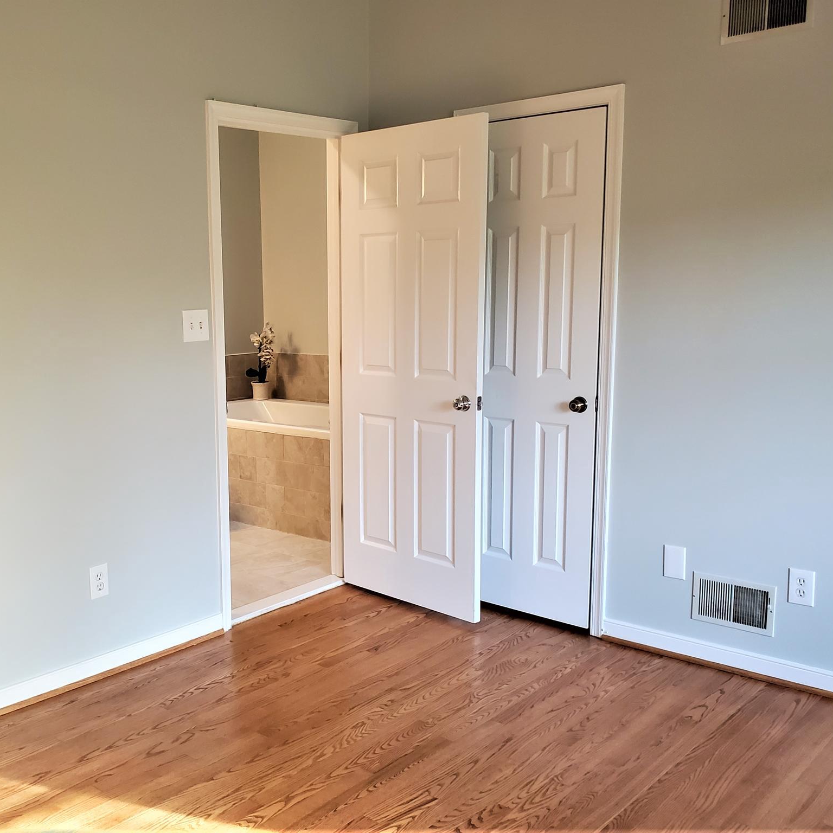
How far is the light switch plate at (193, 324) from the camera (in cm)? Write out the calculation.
Endpoints: (195, 309), (195, 342)
True size ~ 12.4 cm
Size in the image = 342 - 309 = 33 px
Focal length ~ 830 px
Depth = focal length * true size / size in the image = 830 * 12.4 / 33 = 311.9 cm
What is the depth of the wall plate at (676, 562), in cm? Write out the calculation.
Endpoints: (673, 545), (673, 578)
True size ~ 12.4 cm
Size in the image = 578 - 545 = 33 px
Depth = focal length * true size / size in the image = 830 * 12.4 / 33 = 311.9 cm
